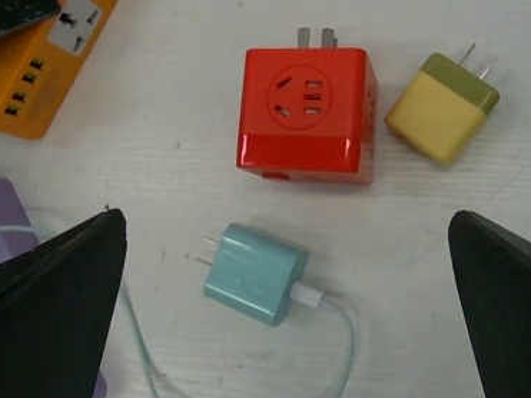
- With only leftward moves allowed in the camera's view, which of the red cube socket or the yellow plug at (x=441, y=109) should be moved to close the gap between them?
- The yellow plug.
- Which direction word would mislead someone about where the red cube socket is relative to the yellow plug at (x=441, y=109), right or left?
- Right.
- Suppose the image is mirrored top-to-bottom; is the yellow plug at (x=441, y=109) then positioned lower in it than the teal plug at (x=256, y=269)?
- Yes.
